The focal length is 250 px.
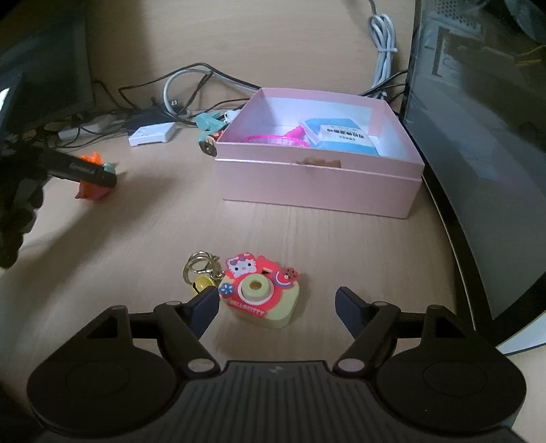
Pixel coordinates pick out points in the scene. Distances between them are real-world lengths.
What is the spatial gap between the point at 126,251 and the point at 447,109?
0.36 meters

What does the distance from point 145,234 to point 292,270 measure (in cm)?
15.2

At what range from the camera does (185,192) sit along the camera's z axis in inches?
10.81

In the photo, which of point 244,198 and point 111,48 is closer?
point 244,198

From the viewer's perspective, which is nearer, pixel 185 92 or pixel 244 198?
pixel 244 198

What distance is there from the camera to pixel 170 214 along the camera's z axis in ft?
0.82

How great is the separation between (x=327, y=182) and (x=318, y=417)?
0.688ft

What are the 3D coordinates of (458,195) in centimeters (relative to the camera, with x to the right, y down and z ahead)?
(16.3, -3.5, 18.6)

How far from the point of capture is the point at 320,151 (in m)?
0.21

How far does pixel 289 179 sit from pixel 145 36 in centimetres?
45.1

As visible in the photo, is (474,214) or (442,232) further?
(442,232)

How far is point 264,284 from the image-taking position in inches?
6.62

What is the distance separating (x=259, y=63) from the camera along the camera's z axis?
37.9 centimetres

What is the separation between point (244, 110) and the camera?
28.1 centimetres

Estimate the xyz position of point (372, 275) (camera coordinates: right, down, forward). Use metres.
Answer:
(0.078, 0.035, 0.198)

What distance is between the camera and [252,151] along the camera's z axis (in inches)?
8.68

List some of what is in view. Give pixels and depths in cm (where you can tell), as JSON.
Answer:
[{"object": "teal toy", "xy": [206, 124], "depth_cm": 37.2}, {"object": "white adapter", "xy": [152, 135], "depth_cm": 35.9}, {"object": "blue packet", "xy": [341, 136], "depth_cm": 27.5}, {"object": "dark computer case", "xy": [485, 136], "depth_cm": 14.3}, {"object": "pink net scoop", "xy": [276, 138]}, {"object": "open pink box", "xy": [317, 184], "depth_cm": 23.2}]

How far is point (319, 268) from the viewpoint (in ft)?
0.67
